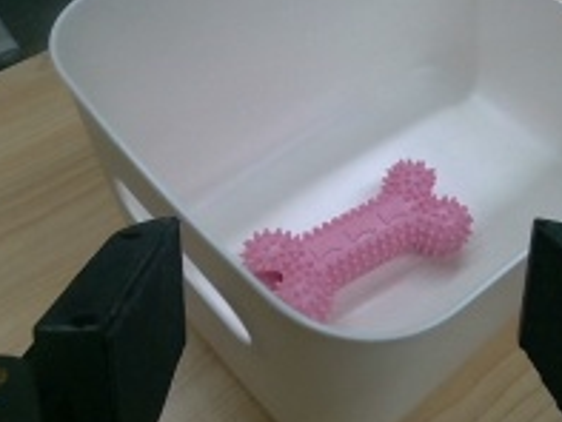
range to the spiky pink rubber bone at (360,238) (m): 0.309
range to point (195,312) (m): 0.280
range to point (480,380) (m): 0.300
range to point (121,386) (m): 0.073
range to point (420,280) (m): 0.327
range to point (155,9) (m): 0.264
